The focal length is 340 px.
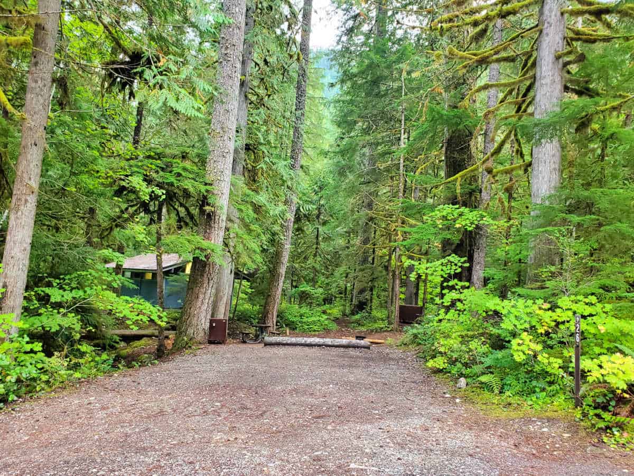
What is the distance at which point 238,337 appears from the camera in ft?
41.1

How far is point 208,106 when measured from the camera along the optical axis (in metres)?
9.89

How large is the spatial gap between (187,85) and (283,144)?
7099 mm

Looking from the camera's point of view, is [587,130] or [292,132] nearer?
[587,130]

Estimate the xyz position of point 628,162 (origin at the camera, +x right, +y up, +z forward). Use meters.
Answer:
(4.87, 1.18, 5.33)

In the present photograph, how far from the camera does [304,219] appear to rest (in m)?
17.3

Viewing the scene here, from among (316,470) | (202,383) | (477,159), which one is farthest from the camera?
(477,159)

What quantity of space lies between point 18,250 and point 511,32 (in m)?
13.5

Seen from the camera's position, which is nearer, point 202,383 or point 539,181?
point 202,383

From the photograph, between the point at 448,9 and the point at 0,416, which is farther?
the point at 448,9

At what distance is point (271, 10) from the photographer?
10.8 m

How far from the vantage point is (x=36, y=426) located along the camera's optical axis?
3.62 meters

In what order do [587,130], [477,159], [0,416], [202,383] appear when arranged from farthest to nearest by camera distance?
[477,159], [587,130], [202,383], [0,416]

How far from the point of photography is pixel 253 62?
34.5 ft

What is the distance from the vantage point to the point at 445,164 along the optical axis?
35.0 feet

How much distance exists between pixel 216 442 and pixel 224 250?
21.1 feet

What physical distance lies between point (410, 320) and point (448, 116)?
8747 millimetres

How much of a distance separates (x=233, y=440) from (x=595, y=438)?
354cm

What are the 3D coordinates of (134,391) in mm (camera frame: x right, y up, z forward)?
(-2579, -2175, 4832)

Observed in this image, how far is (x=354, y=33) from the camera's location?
15.8 m

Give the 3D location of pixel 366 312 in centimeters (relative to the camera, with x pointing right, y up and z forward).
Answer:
(278, -416, 1898)

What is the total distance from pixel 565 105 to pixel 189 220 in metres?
9.20

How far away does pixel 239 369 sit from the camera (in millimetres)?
6137
